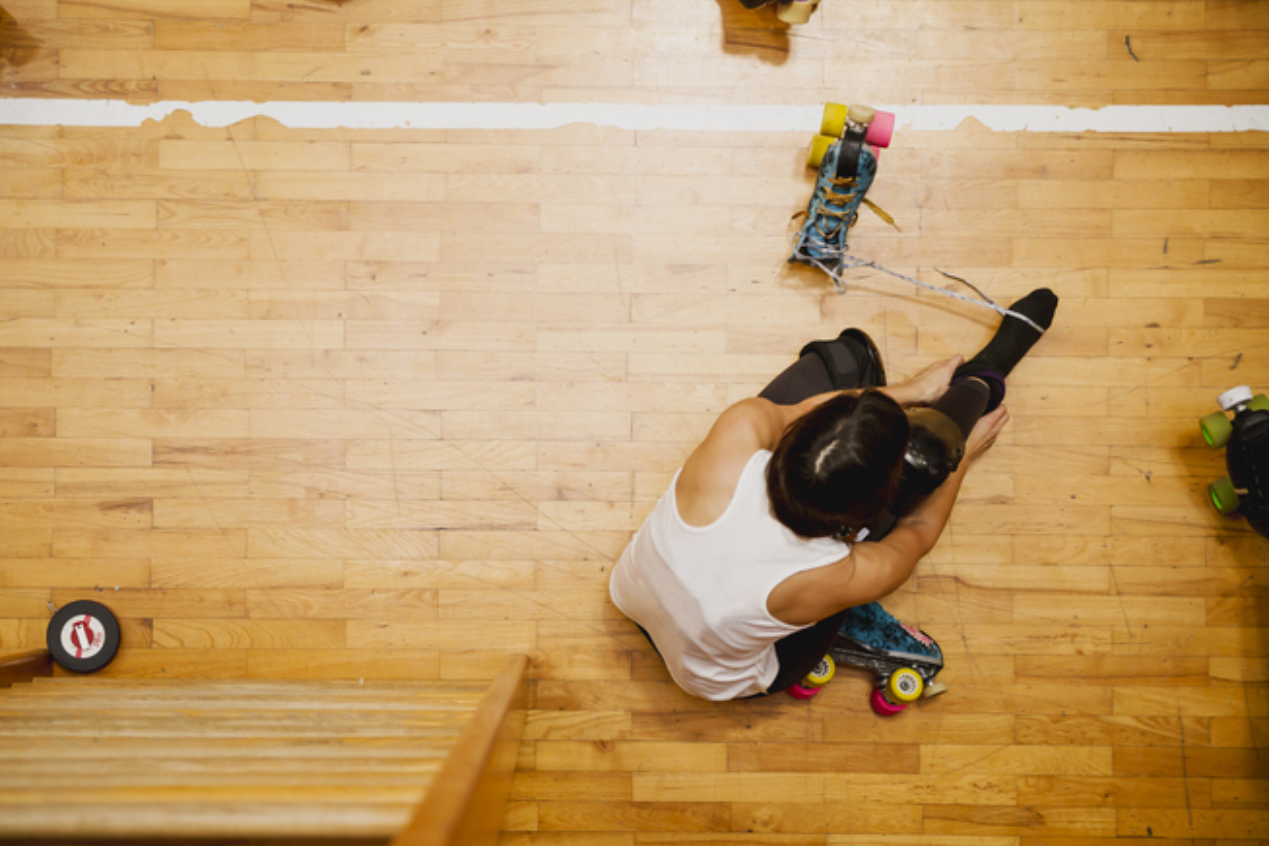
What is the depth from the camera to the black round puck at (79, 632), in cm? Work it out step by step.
Edge pixels: (46, 636), (121, 636)
Physical size across the view ≈ 23.4 cm
Size in pixels = 121 - 46 = 75 px
Focal length ≈ 710 px
Distance from the camera = focal length · physical size / size in pixels = 710 · 23.4 / 75 = 221.5 cm
